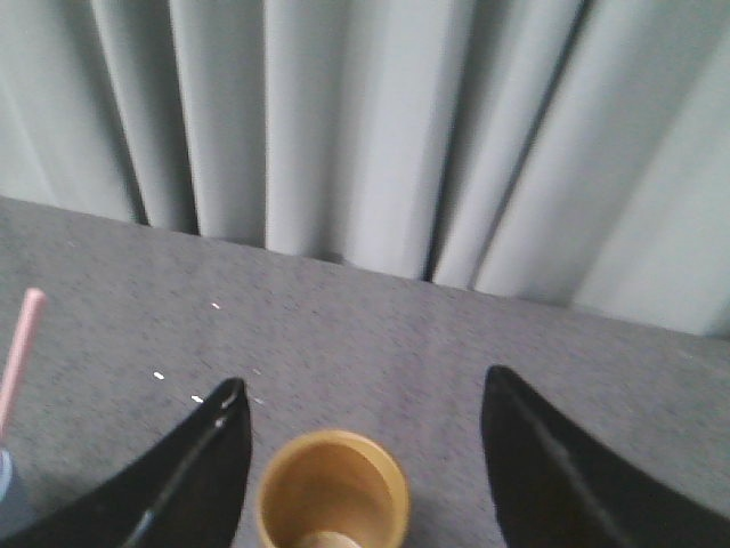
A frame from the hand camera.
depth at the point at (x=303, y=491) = 329 mm
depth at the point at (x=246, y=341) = 537 mm
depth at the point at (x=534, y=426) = 88 mm
